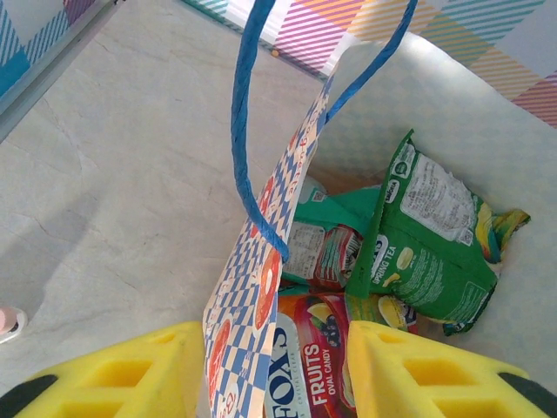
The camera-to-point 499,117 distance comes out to 23.1 cm.
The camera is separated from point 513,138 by 24.3 cm.
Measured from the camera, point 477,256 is 28.4 cm away.
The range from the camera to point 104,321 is 34.1 cm.
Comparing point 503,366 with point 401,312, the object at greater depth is point 401,312.
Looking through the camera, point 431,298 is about 27.3 cm away.
